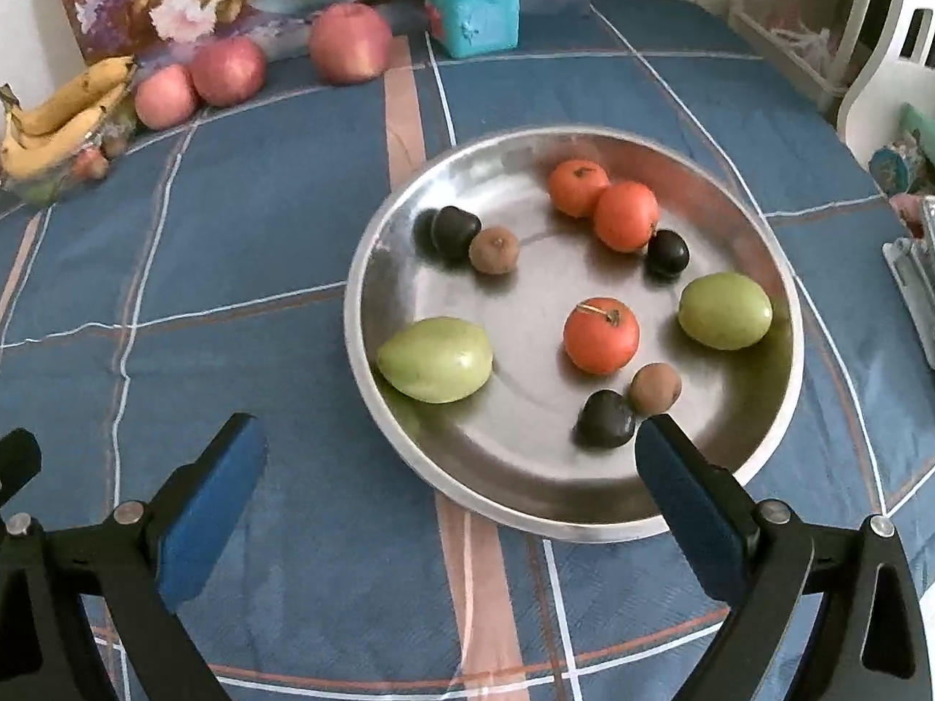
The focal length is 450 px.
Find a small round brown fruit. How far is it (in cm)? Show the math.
Location: (496, 246)
Edge pixels: (469, 251), (519, 251)
Span in the image = 519 - 469 = 50 px
Physical span: about 2.6 cm
Depth = focal length * physical span / span in the image = 450 * 2.6 / 50 = 23.4 cm
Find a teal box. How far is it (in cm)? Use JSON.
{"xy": [472, 10], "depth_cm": 32.7}
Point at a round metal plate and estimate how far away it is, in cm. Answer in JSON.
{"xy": [500, 452], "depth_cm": 18.9}
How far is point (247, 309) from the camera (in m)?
0.244
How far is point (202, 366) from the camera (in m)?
0.226
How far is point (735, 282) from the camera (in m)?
0.185
